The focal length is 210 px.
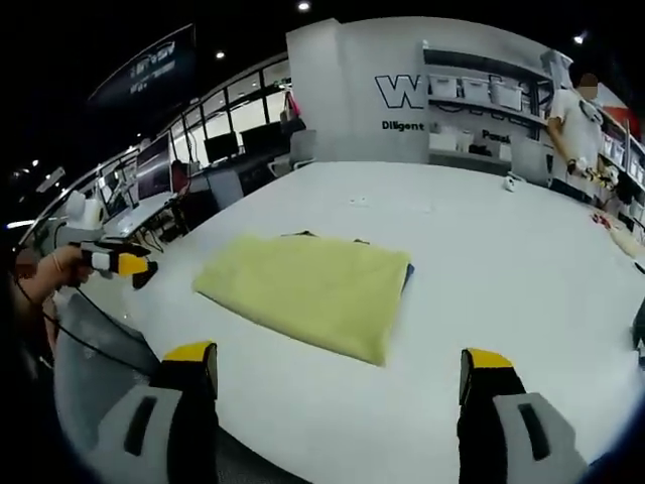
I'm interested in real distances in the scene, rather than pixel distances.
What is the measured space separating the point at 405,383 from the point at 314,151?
2318mm

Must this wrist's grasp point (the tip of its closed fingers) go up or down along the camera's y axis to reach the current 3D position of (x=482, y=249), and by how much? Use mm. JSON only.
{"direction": "up", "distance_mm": 61}

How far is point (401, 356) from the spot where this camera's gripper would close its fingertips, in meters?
0.122

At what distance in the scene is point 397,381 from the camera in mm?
187

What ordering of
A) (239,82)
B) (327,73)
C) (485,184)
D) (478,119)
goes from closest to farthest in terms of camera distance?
(485,184) < (478,119) < (327,73) < (239,82)

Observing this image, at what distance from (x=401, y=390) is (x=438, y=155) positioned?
7.833 feet

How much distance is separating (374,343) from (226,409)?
193mm

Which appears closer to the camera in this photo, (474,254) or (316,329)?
(316,329)

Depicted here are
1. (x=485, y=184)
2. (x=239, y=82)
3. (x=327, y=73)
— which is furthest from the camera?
(x=239, y=82)

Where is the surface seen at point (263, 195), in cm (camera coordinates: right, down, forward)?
(-28.2, -22.8, 78.7)

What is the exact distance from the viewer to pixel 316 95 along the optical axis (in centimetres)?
213.5

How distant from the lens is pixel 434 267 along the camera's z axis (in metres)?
0.326

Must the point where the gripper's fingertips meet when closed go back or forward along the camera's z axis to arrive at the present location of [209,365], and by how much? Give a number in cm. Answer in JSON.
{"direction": "back", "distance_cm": 5.0}

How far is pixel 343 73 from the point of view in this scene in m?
1.889

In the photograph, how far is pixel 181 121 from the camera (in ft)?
12.230

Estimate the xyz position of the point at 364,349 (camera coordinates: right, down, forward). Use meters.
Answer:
(0.034, 0.111, 0.225)

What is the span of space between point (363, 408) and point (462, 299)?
20.0 cm

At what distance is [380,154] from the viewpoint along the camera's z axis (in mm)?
2514

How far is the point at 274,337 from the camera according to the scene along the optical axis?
253 millimetres

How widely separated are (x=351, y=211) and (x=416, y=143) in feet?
7.665

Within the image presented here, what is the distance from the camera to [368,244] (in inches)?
15.76

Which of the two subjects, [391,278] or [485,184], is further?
[485,184]

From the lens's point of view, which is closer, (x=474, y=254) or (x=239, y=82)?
(x=474, y=254)

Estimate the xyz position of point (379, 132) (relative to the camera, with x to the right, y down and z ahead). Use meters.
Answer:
(0.568, -1.528, 2.355)

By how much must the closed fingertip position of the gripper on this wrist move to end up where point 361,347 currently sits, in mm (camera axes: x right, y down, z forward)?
(19, 54, 100)

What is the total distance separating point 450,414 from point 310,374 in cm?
15.8

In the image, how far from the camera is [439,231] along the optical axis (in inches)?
16.39
